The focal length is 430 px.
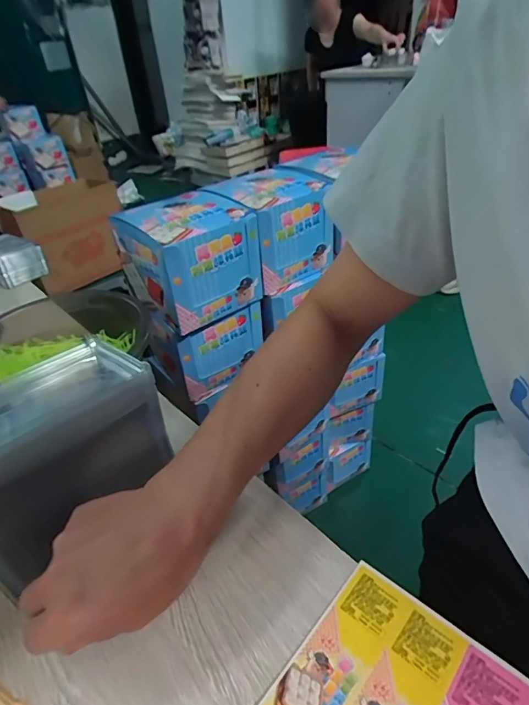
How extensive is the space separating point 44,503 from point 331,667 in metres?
0.214

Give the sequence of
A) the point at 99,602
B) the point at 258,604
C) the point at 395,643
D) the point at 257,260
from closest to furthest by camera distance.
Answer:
1. the point at 99,602
2. the point at 395,643
3. the point at 258,604
4. the point at 257,260

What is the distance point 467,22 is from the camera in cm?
21.6

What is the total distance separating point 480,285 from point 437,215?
0.178 feet

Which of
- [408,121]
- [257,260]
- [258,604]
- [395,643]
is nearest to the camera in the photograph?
[408,121]

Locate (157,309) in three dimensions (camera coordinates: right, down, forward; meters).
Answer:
(-0.154, -0.062, 0.624)

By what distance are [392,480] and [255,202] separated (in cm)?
89.0

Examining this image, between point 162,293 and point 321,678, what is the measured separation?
45.3 cm

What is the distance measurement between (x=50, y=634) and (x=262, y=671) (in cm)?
13.6

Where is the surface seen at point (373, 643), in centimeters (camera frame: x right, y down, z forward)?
(7.3, 19.4, 29.0)

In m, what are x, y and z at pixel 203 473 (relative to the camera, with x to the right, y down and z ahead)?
(-0.039, 0.077, 0.278)

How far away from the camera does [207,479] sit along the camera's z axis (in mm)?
275

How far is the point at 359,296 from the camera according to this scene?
35.5cm

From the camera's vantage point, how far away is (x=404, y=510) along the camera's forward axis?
1.170 metres

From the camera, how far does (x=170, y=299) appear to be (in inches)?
22.44

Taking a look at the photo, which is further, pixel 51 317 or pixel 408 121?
pixel 51 317

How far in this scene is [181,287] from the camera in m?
0.560

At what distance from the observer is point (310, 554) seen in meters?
0.344

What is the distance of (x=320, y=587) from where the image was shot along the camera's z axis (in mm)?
325

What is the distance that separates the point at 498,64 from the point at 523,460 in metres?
0.275

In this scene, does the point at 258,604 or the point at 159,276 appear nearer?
the point at 258,604

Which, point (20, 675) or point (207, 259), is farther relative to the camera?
point (207, 259)

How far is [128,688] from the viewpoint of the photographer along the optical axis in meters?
0.288
